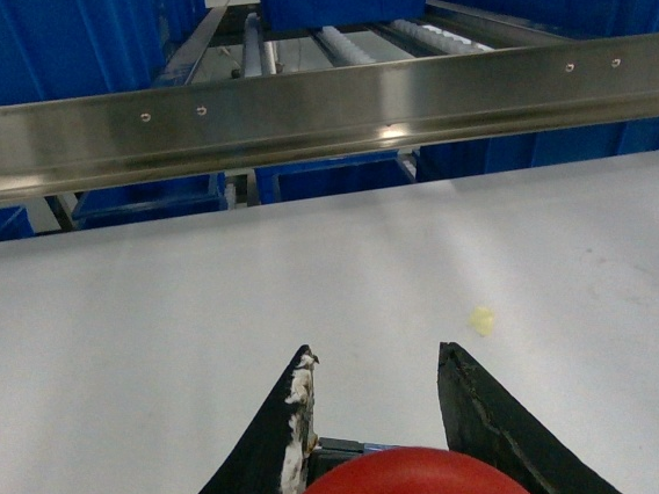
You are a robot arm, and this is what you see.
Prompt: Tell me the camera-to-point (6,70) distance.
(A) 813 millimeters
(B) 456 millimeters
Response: B

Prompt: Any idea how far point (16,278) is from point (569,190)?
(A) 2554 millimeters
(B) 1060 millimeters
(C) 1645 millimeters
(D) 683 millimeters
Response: D

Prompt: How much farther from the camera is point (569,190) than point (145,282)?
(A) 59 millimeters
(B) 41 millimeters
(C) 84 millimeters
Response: C

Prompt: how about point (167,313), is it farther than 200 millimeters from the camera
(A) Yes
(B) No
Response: A

